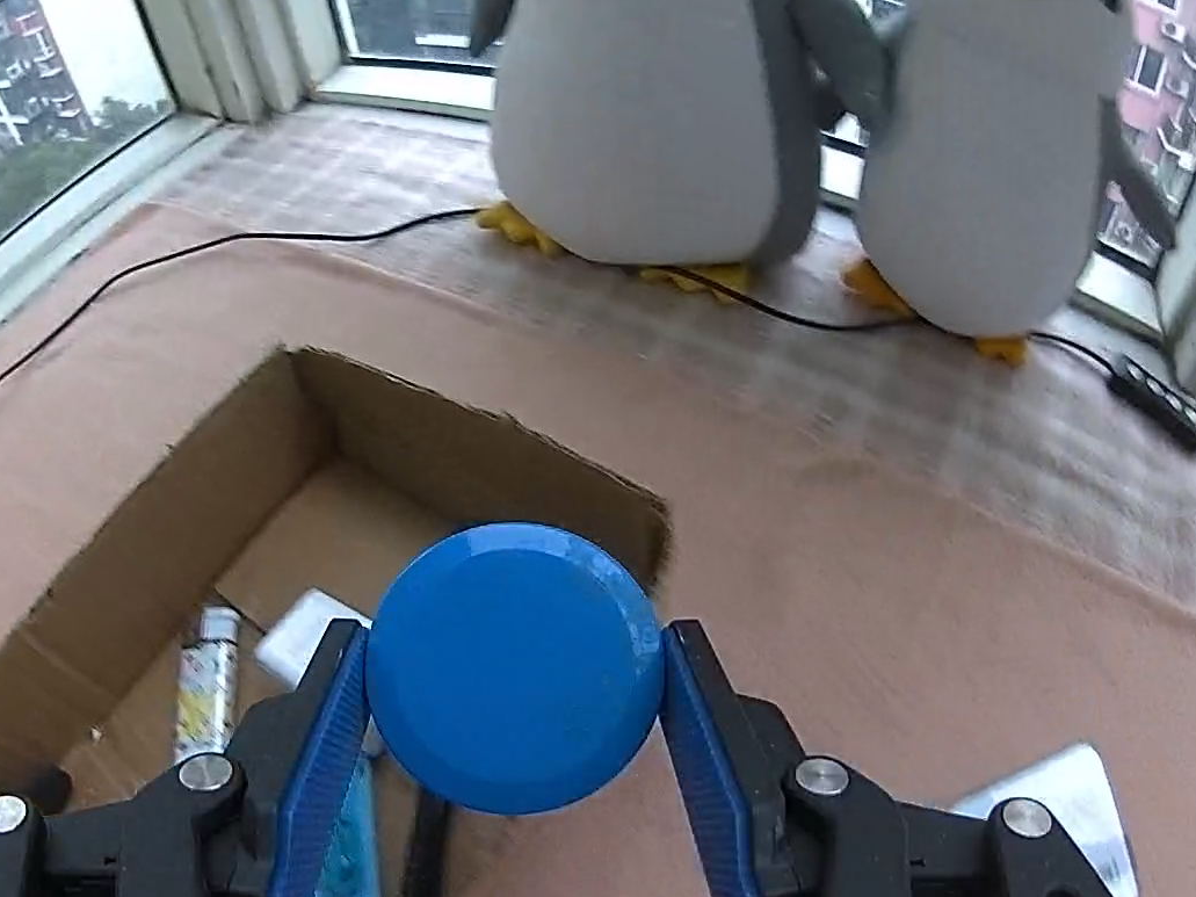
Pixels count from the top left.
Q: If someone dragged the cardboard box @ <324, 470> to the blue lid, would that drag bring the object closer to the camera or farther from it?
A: closer
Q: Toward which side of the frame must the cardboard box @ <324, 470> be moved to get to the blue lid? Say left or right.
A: right
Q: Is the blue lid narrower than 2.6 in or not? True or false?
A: true
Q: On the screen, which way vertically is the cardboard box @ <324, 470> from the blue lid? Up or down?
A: up
